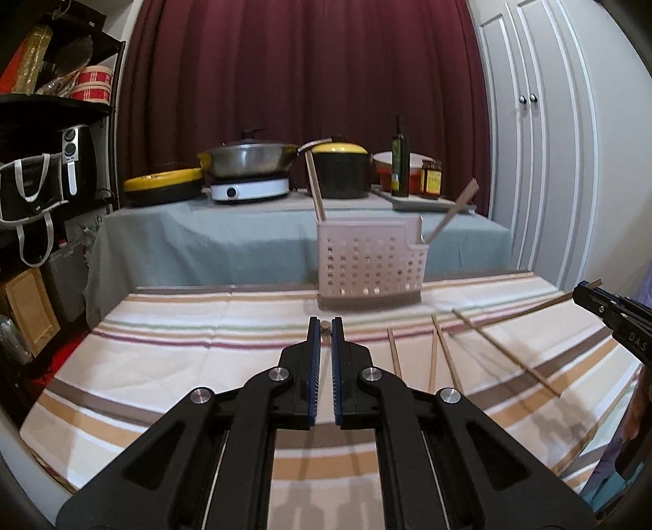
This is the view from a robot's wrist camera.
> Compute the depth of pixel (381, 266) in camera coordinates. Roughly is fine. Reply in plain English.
Somewhere near 15 inches.
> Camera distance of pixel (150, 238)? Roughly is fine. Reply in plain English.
Roughly 22 inches.
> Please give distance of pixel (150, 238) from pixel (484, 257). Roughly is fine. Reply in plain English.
I get 38 inches.
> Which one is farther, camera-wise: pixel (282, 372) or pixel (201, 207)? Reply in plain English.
The farther one is pixel (201, 207).
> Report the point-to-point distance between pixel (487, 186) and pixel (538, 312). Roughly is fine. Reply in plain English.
roughly 33 inches
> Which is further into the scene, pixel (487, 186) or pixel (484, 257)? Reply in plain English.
Pixel (487, 186), it's more distant.
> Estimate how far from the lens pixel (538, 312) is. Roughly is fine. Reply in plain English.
Maybe 14 inches.
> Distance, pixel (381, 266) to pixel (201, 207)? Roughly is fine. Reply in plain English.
I get 22 inches.
